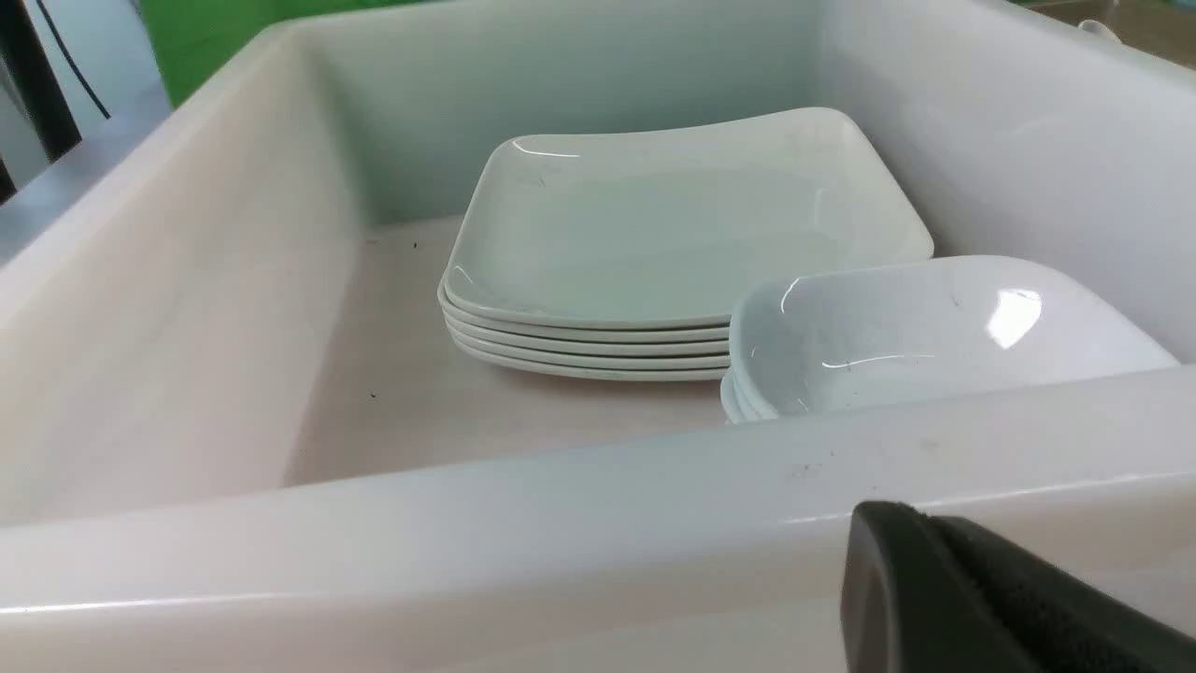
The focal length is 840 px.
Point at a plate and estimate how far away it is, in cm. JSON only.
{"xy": [629, 227], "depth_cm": 49.8}
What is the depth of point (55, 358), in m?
0.256
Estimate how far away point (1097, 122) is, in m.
0.322
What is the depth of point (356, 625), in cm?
15.2
